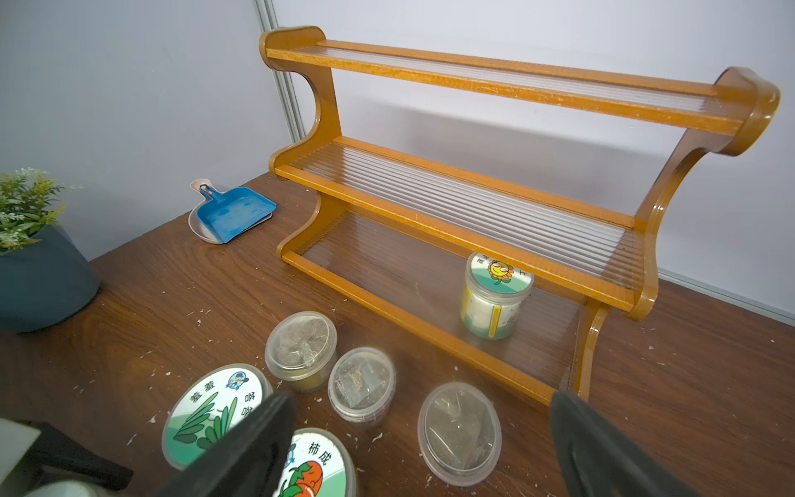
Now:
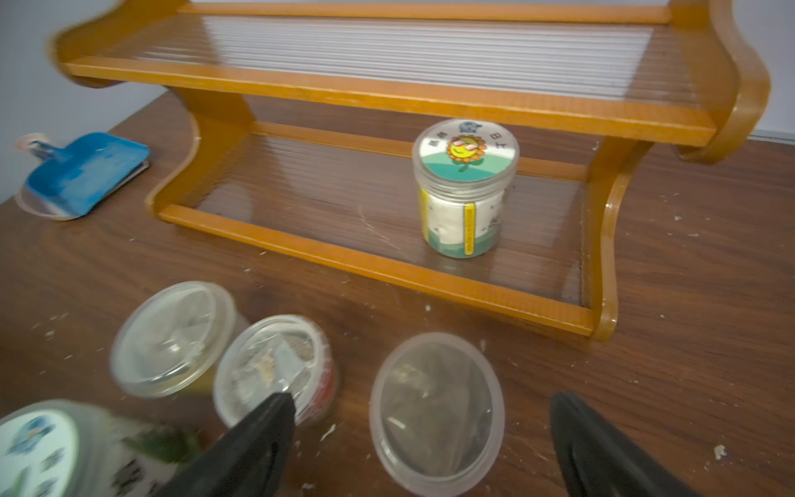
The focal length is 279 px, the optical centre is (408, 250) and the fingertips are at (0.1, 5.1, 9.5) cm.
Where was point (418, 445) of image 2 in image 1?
[445, 447]
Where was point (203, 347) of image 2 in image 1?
[317, 356]
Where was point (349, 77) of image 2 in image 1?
[439, 218]
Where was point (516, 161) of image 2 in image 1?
[530, 286]
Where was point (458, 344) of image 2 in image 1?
[478, 394]
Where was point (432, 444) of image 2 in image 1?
[454, 449]
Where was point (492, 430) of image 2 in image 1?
[492, 452]
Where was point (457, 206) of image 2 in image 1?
[489, 305]
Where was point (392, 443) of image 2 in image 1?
[430, 442]
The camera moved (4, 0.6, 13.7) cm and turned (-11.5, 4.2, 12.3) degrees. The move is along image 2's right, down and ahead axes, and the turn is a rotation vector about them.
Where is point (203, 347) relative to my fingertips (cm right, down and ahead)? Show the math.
Same point in image 1: (317, 356)
Lens distortion: small
With the camera's turn undone = (317, 356) rotated by (11.5, -4.2, -12.3) degrees = (318, 316)
Parallax in x = 318 − 203 = 115 px
Pixels from centre = 318 − 408 = -90 px
Depth = (focal length × move right − pixels from centre × move ahead) ÷ parallax = (279 × 4 − (-90) × 13.7) ÷ 115 = (1116 − (-1233)) ÷ 115 = 2349 ÷ 115 = 20.4 cm
Right of the camera ≈ -15.1 cm
Down from the camera ≈ 6.7 cm
From the fingertips = (right, down, depth) − fingertips = (-15.1, 6.7, 20.4) − (0.1, 5.1, 9.5) = (-15.2, 1.6, 10.9) cm
Between the fingers? no
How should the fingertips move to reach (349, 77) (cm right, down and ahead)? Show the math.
Same point in image 1: (439, 218)
Lens distortion: small, but non-square pixels can throw off triangulation
Depth by eye ≈ 20.8 cm
Right of the camera ≈ -4.5 cm
Down from the camera ≈ -12.1 cm
From the fingertips = (right, down, depth) − fingertips = (-4.5, -12.1, 20.8) − (0.1, 5.1, 9.5) = (-4.6, -17.2, 11.3) cm
Between the fingers? no
